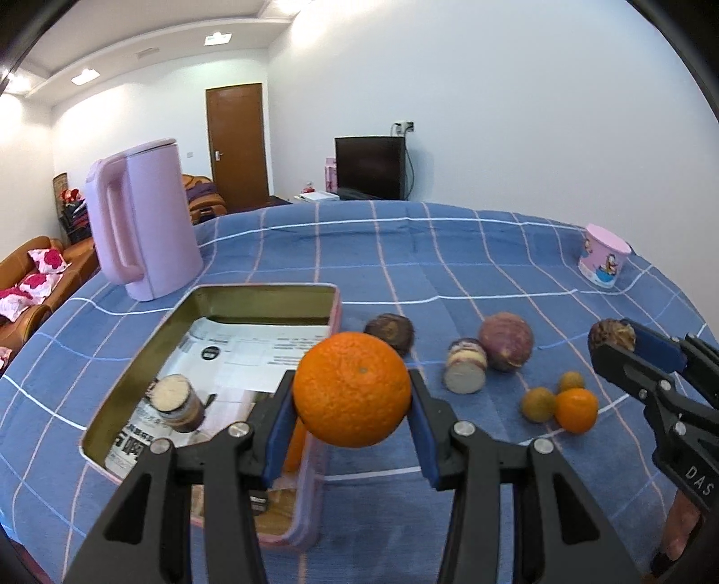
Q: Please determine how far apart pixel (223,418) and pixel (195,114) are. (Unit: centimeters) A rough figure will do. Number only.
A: 440
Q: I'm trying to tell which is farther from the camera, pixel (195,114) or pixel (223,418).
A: pixel (195,114)
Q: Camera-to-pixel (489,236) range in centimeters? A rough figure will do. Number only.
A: 41
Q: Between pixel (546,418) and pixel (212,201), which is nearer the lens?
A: pixel (546,418)
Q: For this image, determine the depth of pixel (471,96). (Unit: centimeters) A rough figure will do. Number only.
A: 101
